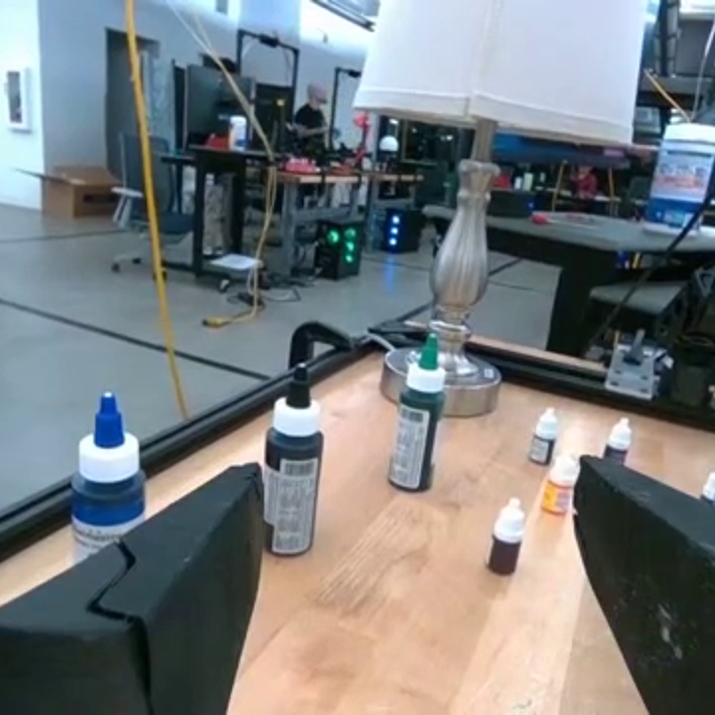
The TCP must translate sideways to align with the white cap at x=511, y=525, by 87 mm to the right.
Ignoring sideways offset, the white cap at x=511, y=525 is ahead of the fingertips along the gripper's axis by 249 mm.
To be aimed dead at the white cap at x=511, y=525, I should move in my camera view down.
